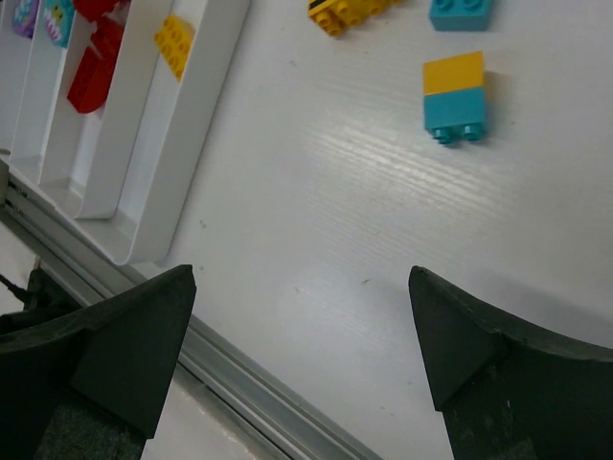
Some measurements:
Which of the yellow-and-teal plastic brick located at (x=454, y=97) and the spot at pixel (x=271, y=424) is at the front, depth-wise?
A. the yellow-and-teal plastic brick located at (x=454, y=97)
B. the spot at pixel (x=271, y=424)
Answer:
A.
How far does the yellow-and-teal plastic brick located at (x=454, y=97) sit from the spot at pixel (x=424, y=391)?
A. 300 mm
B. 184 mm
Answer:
B.
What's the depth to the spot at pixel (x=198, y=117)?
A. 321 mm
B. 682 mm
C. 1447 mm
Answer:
A.
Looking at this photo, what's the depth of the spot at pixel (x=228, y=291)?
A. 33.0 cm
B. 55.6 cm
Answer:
A.
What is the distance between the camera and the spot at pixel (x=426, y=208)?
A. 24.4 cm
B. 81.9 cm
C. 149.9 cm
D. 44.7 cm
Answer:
A.
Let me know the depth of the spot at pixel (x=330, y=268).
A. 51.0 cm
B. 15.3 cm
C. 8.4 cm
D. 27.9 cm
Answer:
D.
